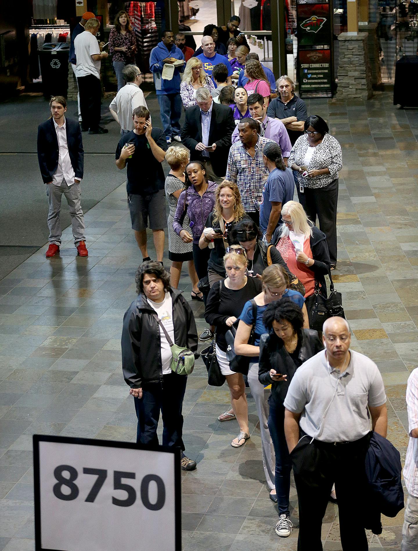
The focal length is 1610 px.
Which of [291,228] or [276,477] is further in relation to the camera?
[291,228]

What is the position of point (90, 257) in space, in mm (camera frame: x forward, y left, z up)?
(20094, 1479, 230)

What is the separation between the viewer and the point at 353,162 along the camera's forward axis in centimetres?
2728

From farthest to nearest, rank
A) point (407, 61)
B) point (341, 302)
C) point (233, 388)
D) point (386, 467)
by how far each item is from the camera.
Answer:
1. point (407, 61)
2. point (341, 302)
3. point (233, 388)
4. point (386, 467)

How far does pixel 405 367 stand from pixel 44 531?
25.6 feet

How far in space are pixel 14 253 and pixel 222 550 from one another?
1158 centimetres

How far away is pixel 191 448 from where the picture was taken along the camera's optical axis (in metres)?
11.8

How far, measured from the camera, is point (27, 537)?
32.8ft

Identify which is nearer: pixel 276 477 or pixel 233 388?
pixel 276 477

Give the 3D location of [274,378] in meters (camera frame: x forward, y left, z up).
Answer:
(9.38, -0.38, -0.60)

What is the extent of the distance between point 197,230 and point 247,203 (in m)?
1.23

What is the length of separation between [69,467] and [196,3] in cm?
3519

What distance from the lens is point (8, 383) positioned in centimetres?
1406

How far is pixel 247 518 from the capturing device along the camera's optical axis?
33.2 ft

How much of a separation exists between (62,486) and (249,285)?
5.28 meters

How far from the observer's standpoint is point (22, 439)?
40.1 feet

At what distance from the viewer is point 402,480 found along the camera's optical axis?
1060 cm

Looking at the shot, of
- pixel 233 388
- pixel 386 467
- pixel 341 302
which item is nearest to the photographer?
pixel 386 467

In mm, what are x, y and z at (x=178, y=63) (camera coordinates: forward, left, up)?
(29703, 566, 3923)

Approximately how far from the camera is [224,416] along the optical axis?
41.0 feet

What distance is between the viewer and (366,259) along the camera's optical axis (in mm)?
18875

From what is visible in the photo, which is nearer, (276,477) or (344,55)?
(276,477)

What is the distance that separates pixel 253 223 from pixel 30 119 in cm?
2438
